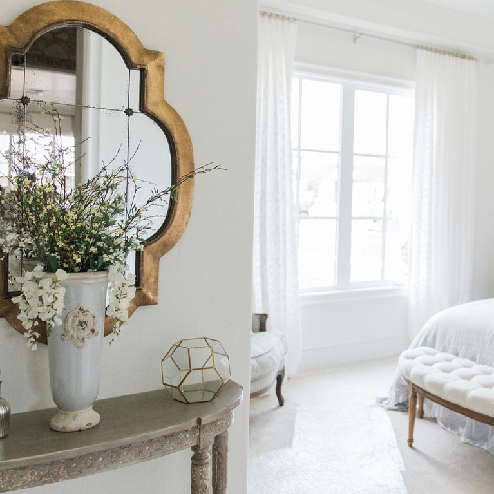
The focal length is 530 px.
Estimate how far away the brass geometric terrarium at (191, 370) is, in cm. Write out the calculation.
Opposite edges: (161, 370), (230, 370)
True span ≈ 22.3 cm
Apparent span = 230 − 161 = 69 px
Distance from the camera = focal length × true span ÷ apparent span = 530 × 22.3 ÷ 69 = 171.3 cm
